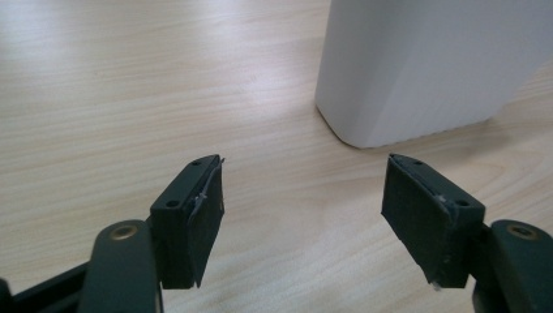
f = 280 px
The holder at (423, 64) or pixel (163, 201): which one is nearer the camera? Answer: pixel (163, 201)
Range to pixel (138, 104)? Answer: 208mm
What's the distance to pixel (485, 180) from the camera position? Answer: 187mm
